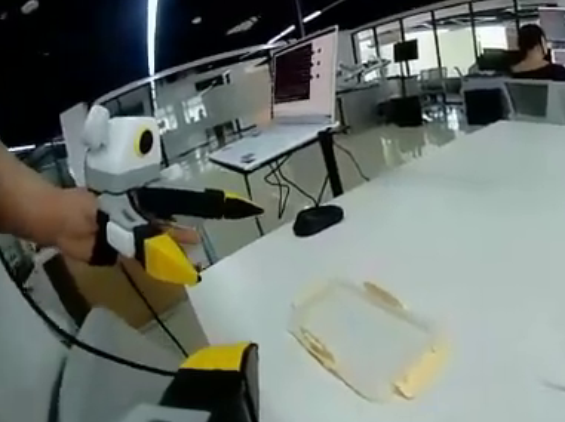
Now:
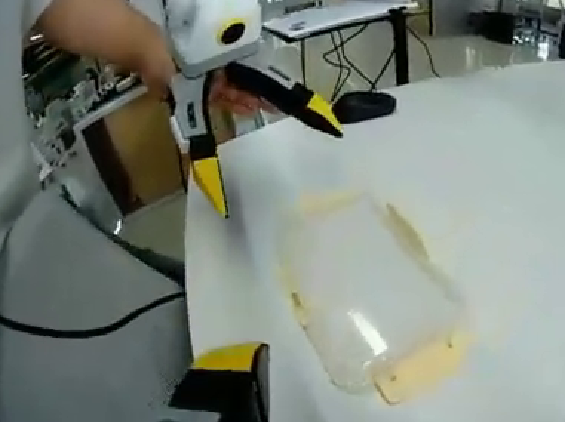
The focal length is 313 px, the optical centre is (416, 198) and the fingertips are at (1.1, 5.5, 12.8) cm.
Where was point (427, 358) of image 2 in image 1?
[425, 363]
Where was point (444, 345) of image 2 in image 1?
[429, 352]
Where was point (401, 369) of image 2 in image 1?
[409, 374]
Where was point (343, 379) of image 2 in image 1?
[373, 394]
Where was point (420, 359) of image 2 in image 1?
[421, 364]
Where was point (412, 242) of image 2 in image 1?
[389, 300]
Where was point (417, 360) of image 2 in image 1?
[419, 366]
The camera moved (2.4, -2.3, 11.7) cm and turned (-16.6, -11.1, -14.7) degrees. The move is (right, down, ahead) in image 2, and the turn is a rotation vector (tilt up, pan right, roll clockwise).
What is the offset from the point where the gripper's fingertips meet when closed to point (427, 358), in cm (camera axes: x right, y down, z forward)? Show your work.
In image 1: (425, 363)
Lens distortion: too large to triangulate
Depth: about 17.7 cm
Right of the camera: about 0.6 cm
Down from the camera: about 10.0 cm
From the fingertips = (right, down, depth) - fingertips = (0.6, 10.0, 17.7) - (1.1, 5.5, 12.8) = (-0.5, 4.5, 4.9) cm
Between the fingers? no
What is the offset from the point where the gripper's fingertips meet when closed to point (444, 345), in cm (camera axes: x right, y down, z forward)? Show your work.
In image 1: (429, 352)
Lens distortion: too large to triangulate
Depth: about 18.4 cm
Right of the camera: about 1.8 cm
Down from the camera: about 9.4 cm
From the fingertips = (right, down, depth) - fingertips = (1.8, 9.4, 18.4) - (1.1, 5.5, 12.8) = (0.7, 3.9, 5.6) cm
Between the fingers? no
